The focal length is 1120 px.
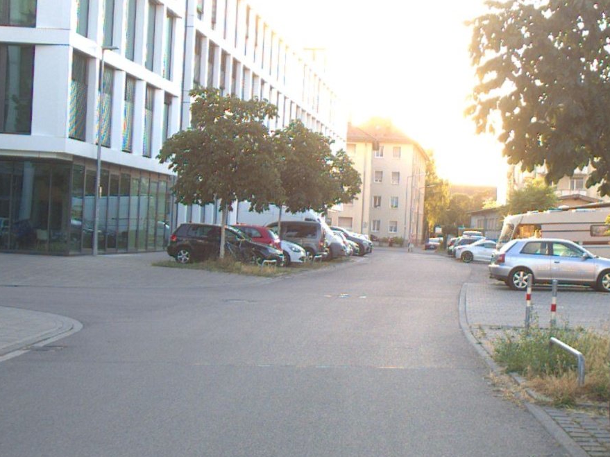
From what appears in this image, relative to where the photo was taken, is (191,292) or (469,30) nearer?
(469,30)

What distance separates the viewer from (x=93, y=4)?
4044 cm

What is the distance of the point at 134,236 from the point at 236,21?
521 inches

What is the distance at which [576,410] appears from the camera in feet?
33.7

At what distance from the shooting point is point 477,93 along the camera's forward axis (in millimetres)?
11596

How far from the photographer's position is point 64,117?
37.8m

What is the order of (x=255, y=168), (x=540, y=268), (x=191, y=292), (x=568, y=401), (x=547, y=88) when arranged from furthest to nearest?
(x=255, y=168) > (x=540, y=268) > (x=191, y=292) > (x=547, y=88) > (x=568, y=401)

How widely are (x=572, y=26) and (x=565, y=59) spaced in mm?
364

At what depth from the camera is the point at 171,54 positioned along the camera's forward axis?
51.1 metres

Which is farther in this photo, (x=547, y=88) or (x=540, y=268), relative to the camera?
(x=540, y=268)

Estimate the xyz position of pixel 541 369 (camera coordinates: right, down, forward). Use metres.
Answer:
(2.56, 1.46, 11.99)

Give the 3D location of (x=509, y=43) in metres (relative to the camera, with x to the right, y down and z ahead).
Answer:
(2.05, -1.78, 11.22)

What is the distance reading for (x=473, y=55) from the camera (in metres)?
11.7

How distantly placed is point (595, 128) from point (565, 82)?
2.64 ft

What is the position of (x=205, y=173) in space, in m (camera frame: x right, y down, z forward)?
(-3.21, -1.70, 36.61)

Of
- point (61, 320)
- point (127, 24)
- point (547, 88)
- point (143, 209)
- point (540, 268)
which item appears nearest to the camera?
point (547, 88)

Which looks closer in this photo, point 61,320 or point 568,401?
point 568,401

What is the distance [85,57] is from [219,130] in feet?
21.6

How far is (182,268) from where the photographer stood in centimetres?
3710

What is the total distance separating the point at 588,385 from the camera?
10837 mm

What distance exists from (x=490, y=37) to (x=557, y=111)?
1.17 m

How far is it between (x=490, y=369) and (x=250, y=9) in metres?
54.9

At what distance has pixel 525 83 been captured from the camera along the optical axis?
1102 centimetres
